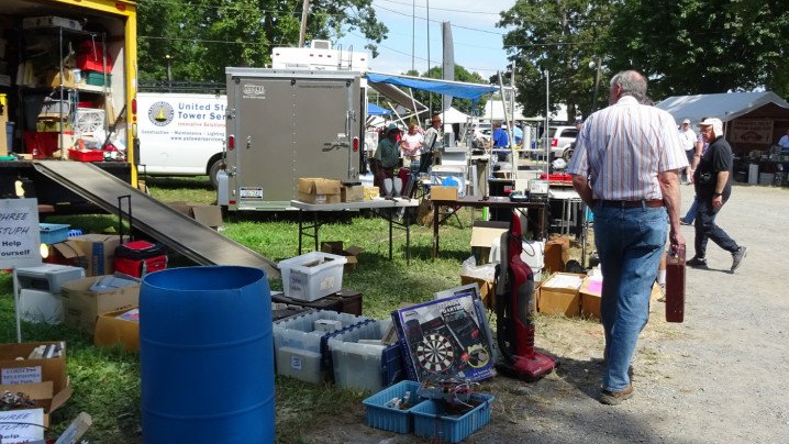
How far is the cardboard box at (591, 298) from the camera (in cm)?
712.5
